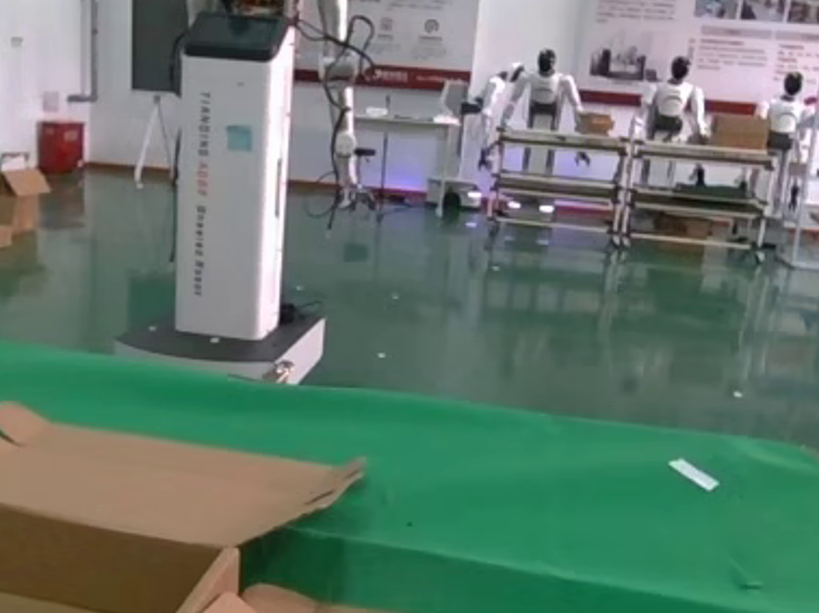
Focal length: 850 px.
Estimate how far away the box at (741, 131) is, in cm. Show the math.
Real size ≈ 33.8 cm
Endpoints: (714, 128), (768, 135)
Size in the image = sqrt((768 - 714)^2 + (135 - 128)^2) = 54 px
Depth = focal length * real size / size in the image = 850 * 33.8 / 54 = 532.0 cm
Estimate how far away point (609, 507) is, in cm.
61.1
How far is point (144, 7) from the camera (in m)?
6.432
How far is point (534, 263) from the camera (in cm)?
508.5
